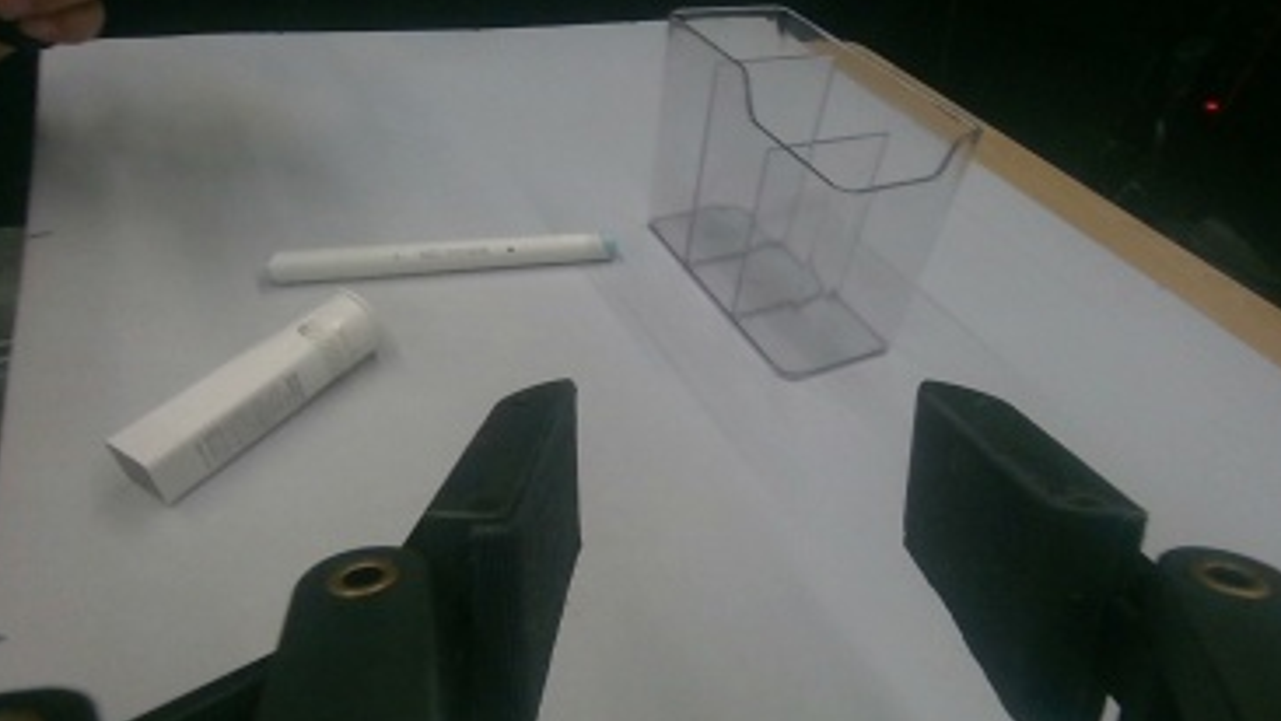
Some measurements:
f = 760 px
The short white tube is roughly 1 in across.
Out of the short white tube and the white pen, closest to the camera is the short white tube.
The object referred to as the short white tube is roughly 3 in long.
